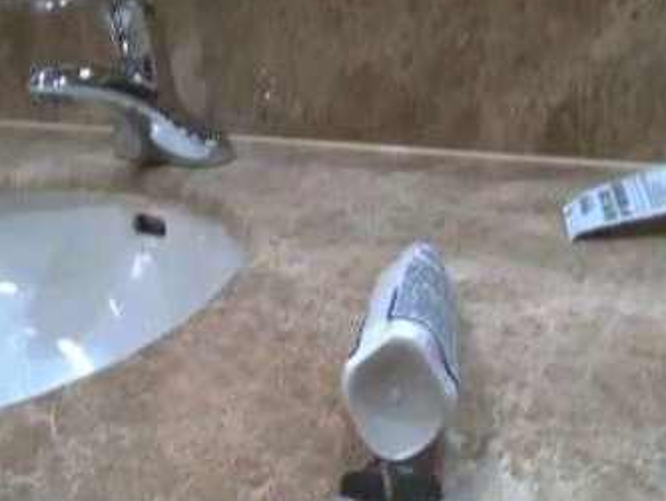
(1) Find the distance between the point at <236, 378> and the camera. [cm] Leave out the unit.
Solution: 31.3
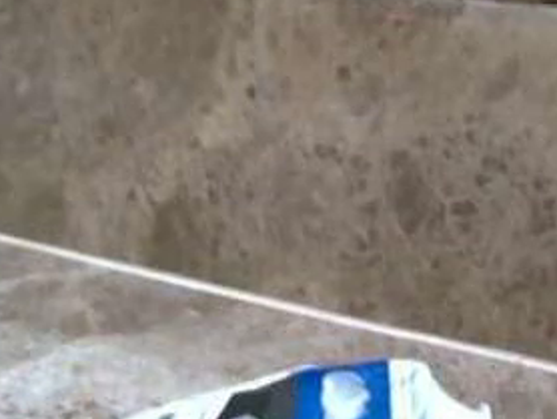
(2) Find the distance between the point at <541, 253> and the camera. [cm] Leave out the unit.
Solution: 25.3
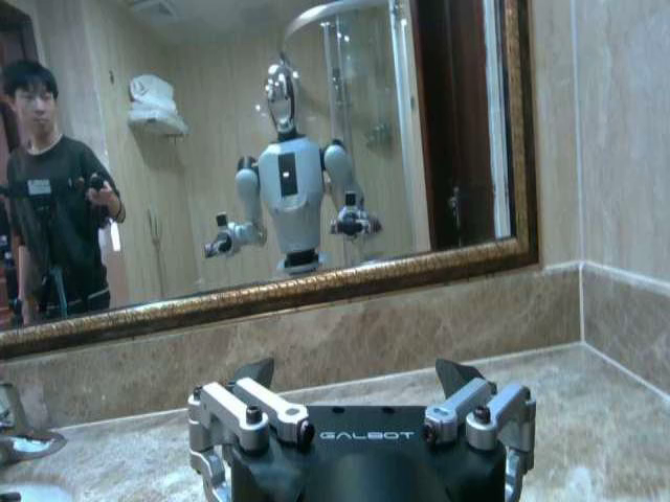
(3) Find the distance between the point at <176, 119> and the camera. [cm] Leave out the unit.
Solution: 263.8
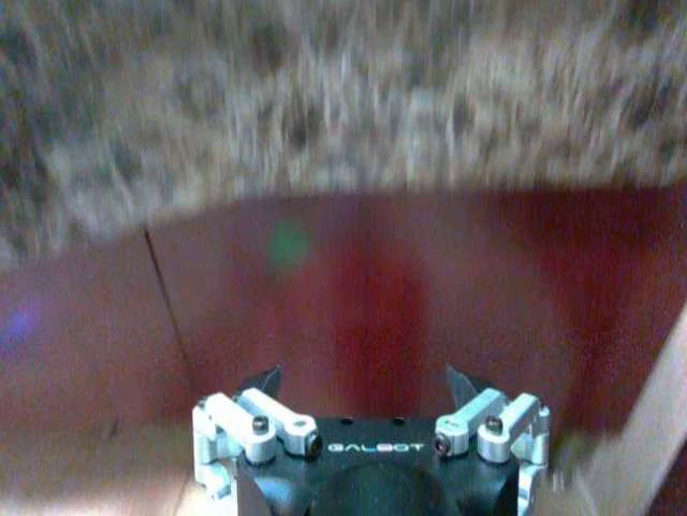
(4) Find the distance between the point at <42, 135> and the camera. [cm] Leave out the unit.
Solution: 29.9
